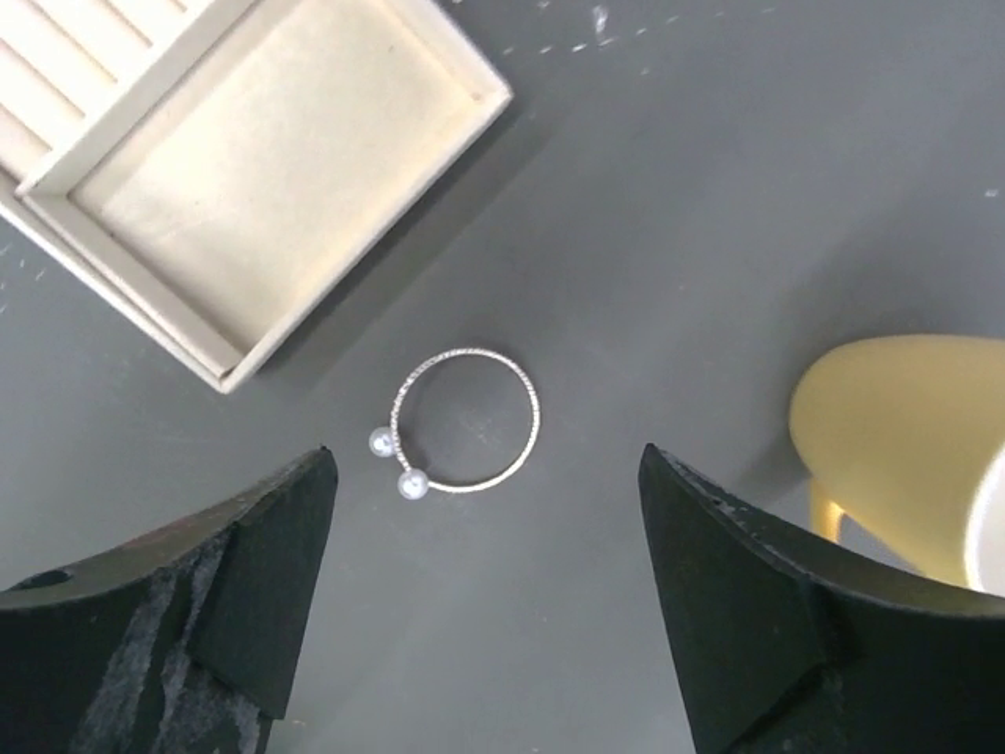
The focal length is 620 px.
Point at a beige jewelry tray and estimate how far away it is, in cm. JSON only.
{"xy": [280, 129], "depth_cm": 20.3}
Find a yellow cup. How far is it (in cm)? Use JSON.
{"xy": [895, 417], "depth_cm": 19.3}
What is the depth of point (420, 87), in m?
0.204
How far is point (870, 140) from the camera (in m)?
0.231
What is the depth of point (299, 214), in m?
0.210
